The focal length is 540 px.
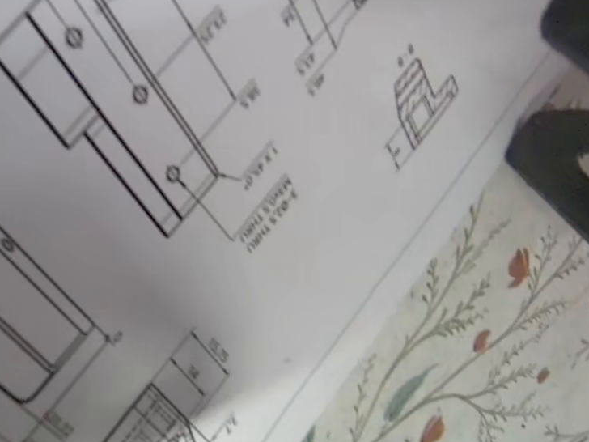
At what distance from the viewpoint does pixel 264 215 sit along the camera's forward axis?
12.4 cm

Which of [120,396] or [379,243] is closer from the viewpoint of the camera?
[120,396]

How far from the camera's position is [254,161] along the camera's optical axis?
12.0 centimetres

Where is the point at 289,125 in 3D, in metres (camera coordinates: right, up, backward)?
(-0.002, 0.019, -0.126)

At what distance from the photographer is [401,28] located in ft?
0.477

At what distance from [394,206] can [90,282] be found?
86mm

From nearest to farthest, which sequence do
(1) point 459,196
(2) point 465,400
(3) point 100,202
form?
(3) point 100,202 → (1) point 459,196 → (2) point 465,400

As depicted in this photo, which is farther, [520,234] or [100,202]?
[520,234]

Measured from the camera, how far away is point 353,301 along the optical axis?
0.150m

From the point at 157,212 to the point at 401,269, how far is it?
7.9 cm

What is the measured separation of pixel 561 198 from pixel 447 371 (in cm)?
5.5

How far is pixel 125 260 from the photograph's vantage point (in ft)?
0.332

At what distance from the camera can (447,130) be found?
16.5cm

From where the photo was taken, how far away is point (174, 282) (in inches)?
4.33

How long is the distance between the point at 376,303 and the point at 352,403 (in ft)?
0.088

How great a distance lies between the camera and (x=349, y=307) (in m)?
0.149

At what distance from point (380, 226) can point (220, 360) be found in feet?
0.180

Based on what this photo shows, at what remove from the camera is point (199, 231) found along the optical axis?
113 mm

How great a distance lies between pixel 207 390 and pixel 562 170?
0.117m

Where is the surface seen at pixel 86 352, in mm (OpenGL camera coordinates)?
(-39, -24, -98)

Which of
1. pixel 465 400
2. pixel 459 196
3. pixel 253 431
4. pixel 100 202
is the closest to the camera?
pixel 100 202

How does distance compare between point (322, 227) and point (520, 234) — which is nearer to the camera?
point (322, 227)

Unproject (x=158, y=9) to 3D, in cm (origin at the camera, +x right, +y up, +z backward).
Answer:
(-2.5, 3.6, -9.9)
